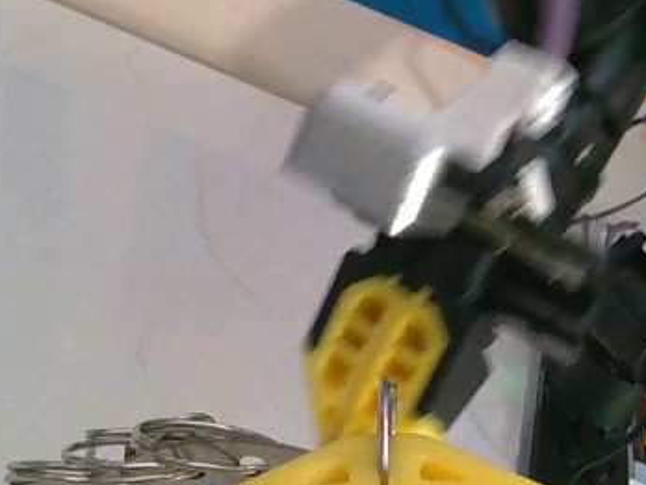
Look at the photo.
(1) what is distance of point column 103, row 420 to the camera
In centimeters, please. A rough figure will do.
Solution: about 45 cm
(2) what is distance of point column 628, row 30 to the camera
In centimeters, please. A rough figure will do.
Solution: about 25 cm
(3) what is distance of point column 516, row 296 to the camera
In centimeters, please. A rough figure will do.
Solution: about 25 cm
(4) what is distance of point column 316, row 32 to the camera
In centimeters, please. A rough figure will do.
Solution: about 80 cm
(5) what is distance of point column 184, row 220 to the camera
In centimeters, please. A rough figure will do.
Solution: about 62 cm
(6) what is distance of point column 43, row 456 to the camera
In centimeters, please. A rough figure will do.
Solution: about 42 cm
